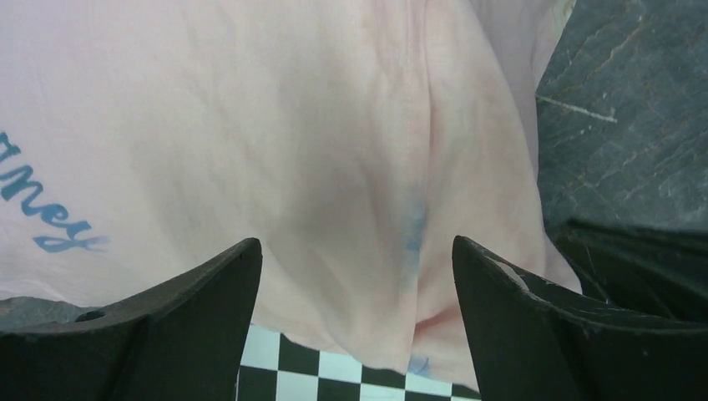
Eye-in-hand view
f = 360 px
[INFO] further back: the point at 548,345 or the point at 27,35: The point at 27,35.
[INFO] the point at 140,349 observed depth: 3 inches.
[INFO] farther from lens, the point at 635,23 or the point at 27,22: The point at 635,23.
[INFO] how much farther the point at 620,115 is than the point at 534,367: 9 inches.
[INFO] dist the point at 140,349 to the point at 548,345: 3 inches.
